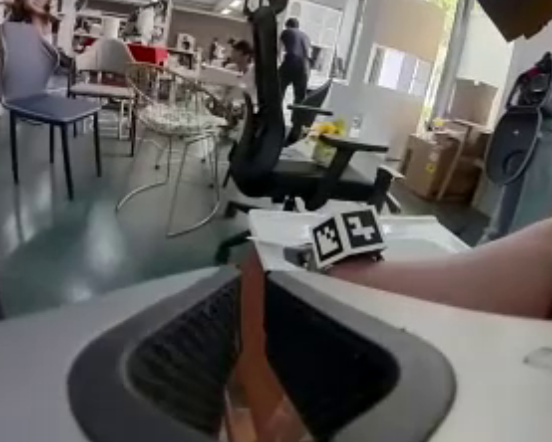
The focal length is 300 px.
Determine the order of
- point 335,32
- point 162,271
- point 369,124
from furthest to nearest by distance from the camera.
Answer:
point 335,32 → point 369,124 → point 162,271

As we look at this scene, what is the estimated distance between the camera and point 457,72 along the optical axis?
3129 millimetres

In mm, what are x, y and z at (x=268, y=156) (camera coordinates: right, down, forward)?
(-27, -223, 1034)

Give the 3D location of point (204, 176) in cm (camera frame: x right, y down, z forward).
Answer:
(-48.8, -29.3, 200.2)

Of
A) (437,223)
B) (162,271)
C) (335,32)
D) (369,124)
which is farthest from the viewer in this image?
(335,32)

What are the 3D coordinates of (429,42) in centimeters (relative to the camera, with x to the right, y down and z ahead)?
(188.9, -197.9, 293.2)

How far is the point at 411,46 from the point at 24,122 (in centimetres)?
401.9

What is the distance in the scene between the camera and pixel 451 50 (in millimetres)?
3044

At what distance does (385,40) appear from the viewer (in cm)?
271.9

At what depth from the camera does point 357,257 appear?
0.421 metres

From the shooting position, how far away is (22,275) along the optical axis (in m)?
0.900

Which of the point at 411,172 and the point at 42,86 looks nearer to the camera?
the point at 42,86

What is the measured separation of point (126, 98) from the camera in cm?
178.7

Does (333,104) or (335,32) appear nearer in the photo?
(333,104)

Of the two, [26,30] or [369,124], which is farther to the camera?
[369,124]

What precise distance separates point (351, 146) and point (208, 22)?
6.653m

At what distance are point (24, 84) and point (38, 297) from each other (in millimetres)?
1080

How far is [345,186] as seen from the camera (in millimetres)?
1108

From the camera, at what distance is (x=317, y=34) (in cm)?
427.8

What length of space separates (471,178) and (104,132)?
130.63 inches

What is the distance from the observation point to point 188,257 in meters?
1.283

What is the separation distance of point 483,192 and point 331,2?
4.837 metres

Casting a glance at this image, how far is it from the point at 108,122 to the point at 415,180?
9.663 feet
